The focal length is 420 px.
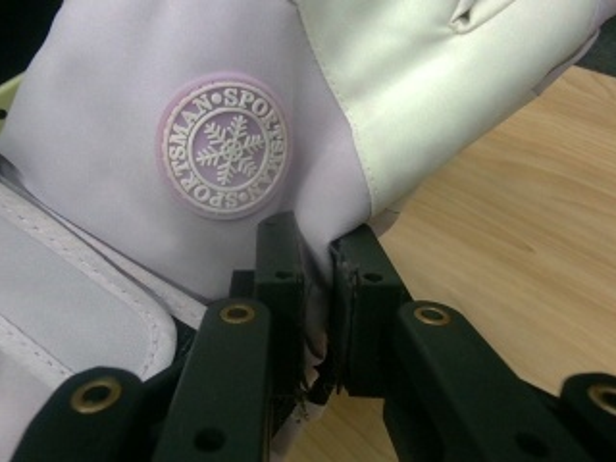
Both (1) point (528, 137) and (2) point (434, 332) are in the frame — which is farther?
(1) point (528, 137)

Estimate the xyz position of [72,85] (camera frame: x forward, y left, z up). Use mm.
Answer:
(86, 51, 32)

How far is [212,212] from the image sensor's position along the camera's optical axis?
9.2 centimetres

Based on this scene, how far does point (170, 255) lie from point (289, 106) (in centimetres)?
4.2

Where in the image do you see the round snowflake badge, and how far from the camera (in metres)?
(224,147), 0.089 metres

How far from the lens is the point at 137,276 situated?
0.088 meters

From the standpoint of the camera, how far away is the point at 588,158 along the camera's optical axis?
0.313 metres

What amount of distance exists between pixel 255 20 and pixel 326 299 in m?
0.062

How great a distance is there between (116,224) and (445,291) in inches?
8.51

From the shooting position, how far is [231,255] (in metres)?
0.096

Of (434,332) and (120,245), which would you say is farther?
(120,245)

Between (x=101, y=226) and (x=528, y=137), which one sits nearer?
(x=101, y=226)

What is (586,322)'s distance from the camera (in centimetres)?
24.7

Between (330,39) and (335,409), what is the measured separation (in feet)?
0.632

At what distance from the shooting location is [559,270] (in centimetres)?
26.6

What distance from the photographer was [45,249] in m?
0.081

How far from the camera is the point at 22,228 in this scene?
3.17 inches

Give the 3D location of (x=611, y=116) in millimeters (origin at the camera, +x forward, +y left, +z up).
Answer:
(335, -227, 86)
